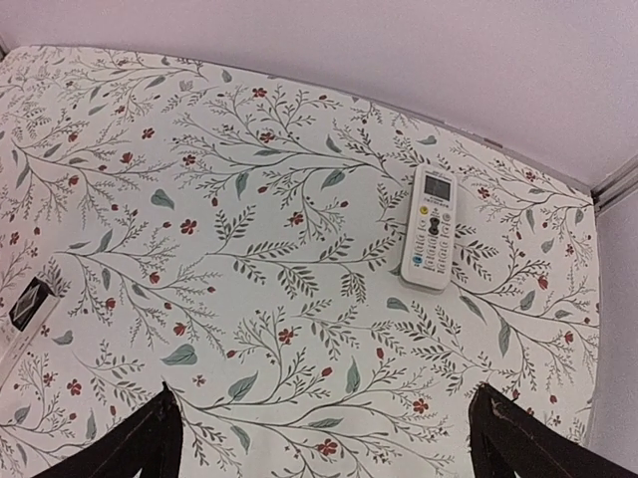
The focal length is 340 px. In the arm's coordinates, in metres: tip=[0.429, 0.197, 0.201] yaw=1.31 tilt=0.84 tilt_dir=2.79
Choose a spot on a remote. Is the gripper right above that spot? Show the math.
Remote: pixel (426, 264)
Spot straight below the gripper: (302, 385)
Error right in the image: about 0.112 m
Error up in the image: about 0.102 m
Image right, in the arm's axes = (cos(yaw), sin(yaw)) = (cos(1.31), sin(1.31)) = (0.258, 0.966)
Image up, in the arm's axes = (-sin(yaw), cos(yaw)) = (-0.966, 0.258)
Move = error right * image right + error up * image up = 0.112 * (0.258, 0.966) + 0.102 * (-0.966, 0.258) = (-0.070, 0.135) m
Target = tip + move = (0.429, 0.197) + (-0.070, 0.135) = (0.359, 0.332) m
Length of the move = sqrt((-0.070)^2 + 0.135^2) = 0.152 m
Lined up (within 0.02 m)? 0.152 >= 0.02, so no
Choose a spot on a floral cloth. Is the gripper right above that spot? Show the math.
Floral cloth: pixel (209, 213)
Spot straight below the gripper: (302, 385)
Error right in the image: about -0.092 m
Error up in the image: about 0.161 m
Image right, in the arm's axes = (cos(yaw), sin(yaw)) = (cos(1.31), sin(1.31)) = (0.258, 0.966)
Image up, in the arm's axes = (-sin(yaw), cos(yaw)) = (-0.966, 0.258)
Move = error right * image right + error up * image up = -0.092 * (0.258, 0.966) + 0.161 * (-0.966, 0.258) = (-0.179, -0.047) m
Target = tip + move = (0.429, 0.197) + (-0.179, -0.047) = (0.250, 0.150) m
Length of the move = sqrt((-0.179)^2 + (-0.047)^2) = 0.185 m
Lined up (within 0.02 m)? 0.185 >= 0.02, so no
